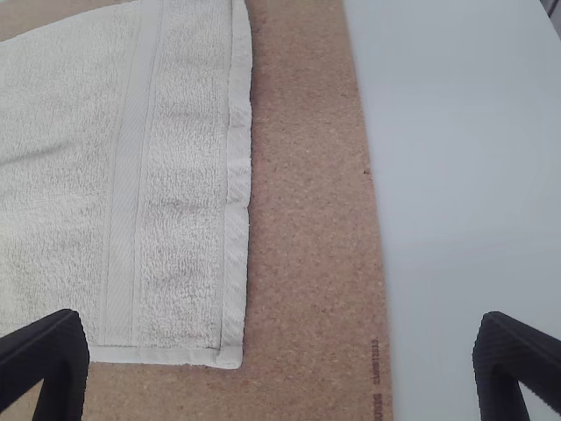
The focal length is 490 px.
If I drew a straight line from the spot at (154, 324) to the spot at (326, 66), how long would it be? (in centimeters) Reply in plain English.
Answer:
Taking depth into account, the spot at (154, 324) and the spot at (326, 66) are 19 cm apart.
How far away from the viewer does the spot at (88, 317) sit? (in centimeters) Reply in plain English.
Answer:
The spot at (88, 317) lies at roughly 26 cm from the camera.
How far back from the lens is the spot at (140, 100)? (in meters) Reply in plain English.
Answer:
The distance from the camera to the spot at (140, 100) is 0.30 m.
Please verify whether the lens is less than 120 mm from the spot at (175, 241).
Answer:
No
